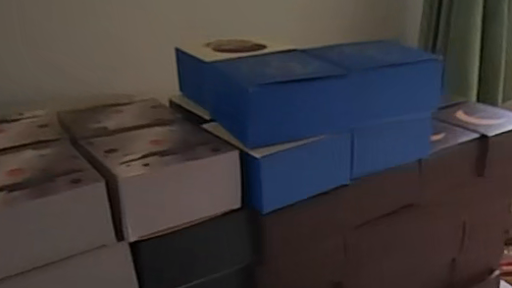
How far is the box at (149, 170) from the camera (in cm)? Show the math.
Edge pixels: (80, 152), (239, 152)
Actual span: about 12.1 cm
Span in pixels = 239 - 80 = 159 px
Focal length: about 550 px
Distance from the camera = focal length * actual span / span in pixels = 550 * 12.1 / 159 = 41.9 cm
